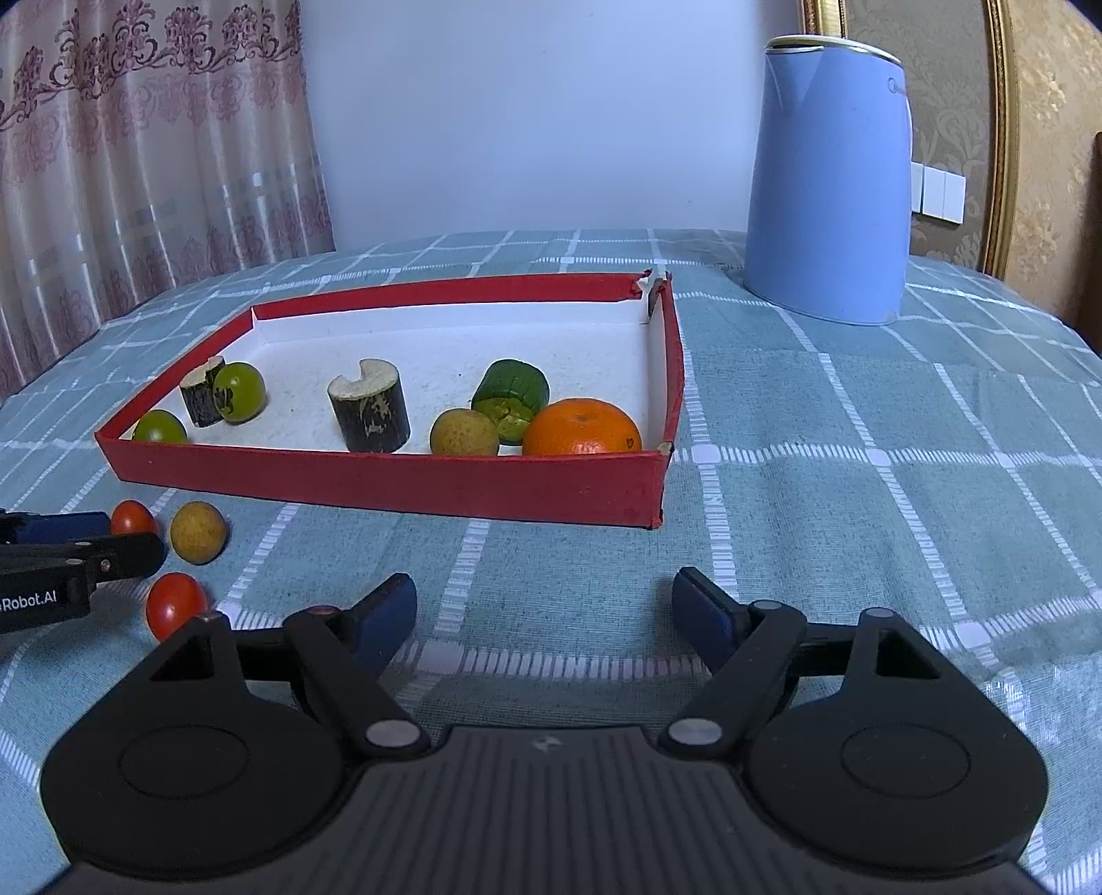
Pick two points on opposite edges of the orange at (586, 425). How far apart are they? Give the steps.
Physical size ≈ 4.0 cm
Opposite edges: (527, 428), (634, 423)
Apparent size = √((634 - 527)² + (428 - 423)²) = 107 px
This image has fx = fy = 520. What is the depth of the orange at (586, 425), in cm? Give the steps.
Distance = focal length · physical size / apparent size = 520 · 4.0 / 107 = 19.4 cm
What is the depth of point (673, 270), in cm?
44.7
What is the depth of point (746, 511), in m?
0.189
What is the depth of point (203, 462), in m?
0.204
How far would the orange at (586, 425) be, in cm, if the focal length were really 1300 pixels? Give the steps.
Distance = focal length · physical size / apparent size = 1300 · 4.0 / 107 = 48.6 cm
